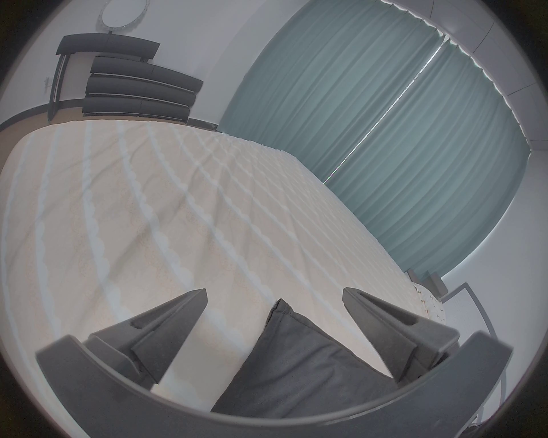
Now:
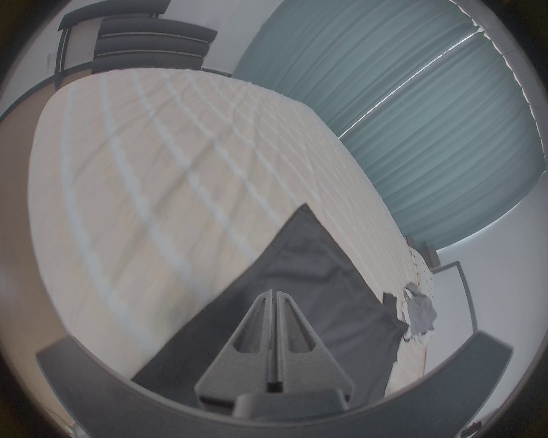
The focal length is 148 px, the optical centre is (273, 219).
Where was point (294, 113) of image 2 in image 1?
[275, 164]
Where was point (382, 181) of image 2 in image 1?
[374, 219]
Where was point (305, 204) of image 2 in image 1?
[286, 298]
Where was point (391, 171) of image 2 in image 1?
[382, 208]
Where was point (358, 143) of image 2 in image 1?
[344, 185]
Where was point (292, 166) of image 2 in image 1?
[269, 239]
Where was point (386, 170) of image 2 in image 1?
[377, 207]
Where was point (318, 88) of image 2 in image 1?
[300, 134]
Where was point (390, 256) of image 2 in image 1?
hidden
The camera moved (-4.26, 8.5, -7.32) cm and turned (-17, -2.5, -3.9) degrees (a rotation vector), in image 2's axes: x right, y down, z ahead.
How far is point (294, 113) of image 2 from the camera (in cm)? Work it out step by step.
In image 1: (275, 164)
Lens distortion: too large to triangulate
Estimated depth: about 63.3 cm
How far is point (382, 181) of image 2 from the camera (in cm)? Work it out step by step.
In image 1: (374, 219)
Lens distortion: too large to triangulate
Estimated depth: about 125.7 cm
